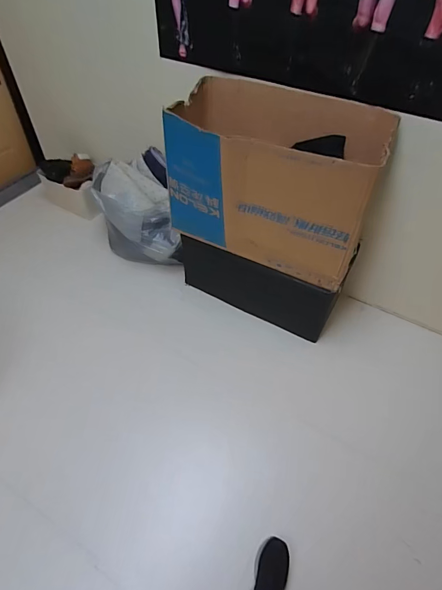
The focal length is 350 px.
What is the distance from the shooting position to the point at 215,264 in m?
1.878

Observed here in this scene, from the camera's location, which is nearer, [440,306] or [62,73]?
[440,306]

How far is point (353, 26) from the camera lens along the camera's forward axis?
3.775ft

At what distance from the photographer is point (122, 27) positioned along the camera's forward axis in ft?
6.142

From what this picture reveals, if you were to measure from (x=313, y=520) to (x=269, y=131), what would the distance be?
65.65 inches

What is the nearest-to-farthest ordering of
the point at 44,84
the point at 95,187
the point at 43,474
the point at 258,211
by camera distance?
the point at 258,211
the point at 43,474
the point at 95,187
the point at 44,84

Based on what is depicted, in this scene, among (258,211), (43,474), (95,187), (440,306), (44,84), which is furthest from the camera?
(44,84)

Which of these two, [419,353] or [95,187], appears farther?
[95,187]

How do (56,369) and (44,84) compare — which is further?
(44,84)

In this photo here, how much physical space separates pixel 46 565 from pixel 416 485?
155.0cm

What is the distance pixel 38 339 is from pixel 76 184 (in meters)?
1.044

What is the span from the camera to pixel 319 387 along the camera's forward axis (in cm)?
179.8

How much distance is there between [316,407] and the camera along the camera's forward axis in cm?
176.2

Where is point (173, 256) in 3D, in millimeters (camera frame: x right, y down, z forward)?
(-255, -203, 1896)

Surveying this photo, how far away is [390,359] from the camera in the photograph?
68.95 inches

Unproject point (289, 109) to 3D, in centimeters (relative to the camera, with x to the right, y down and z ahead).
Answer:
(27.6, -74.3, 142.1)

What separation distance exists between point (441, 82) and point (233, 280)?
1.164 meters

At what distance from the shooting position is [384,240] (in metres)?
1.635

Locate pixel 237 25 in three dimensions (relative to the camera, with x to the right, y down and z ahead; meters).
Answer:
(0.061, -1.008, 1.325)

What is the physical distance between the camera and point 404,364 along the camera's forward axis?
1.720 meters

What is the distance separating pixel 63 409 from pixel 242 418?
0.841 metres

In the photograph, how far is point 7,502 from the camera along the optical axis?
1401 mm

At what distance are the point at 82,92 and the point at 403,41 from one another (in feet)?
5.839
